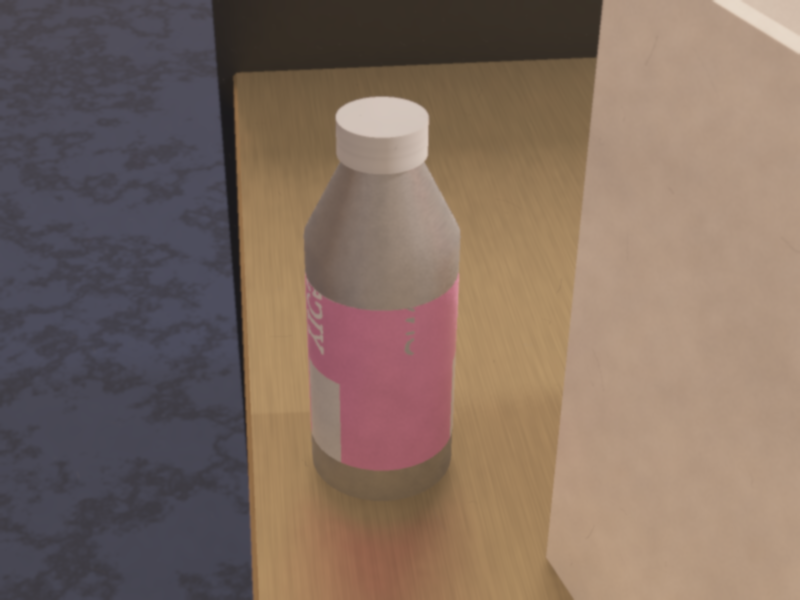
What's farther from the viewpoint: the point at (543,477) or the point at (583,471)? Answer: The point at (543,477) sits farther back.
Which one is less deep in the scene, the bottle at (381,308) or the point at (142,197)? Answer: That would be the bottle at (381,308).
Does the point at (159,494) lie farther from the camera than the point at (116,241)? Answer: no
Between the point at (330,318) and the point at (107,364), which is nearer the lens? Answer: The point at (330,318) is nearer the lens.
Please compute the straight-line distance between the point at (142,197) and the bottle at (381,308). Measure in inches. Answer: My estimate is 62.8 inches.
